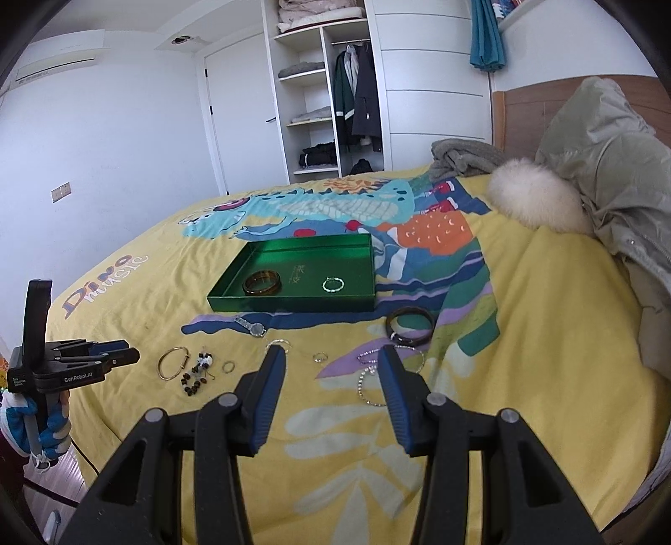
Determine whether pixel [382, 72] or pixel [453, 366] is closer to the camera.
Pixel [453, 366]
For this image, determine the depth of pixel [524, 121].
0.714m
From the camera, how far is pixel [277, 315]?
0.425m
camera to pixel [286, 326] distance pls
0.403m
What's nearer the camera in this picture, pixel [279, 115] or pixel [122, 360]?
Pixel [122, 360]
Pixel [382, 72] from pixel [277, 315], distance?
1.613m
Pixel [524, 121] to pixel [453, 366], how far?
1.147m
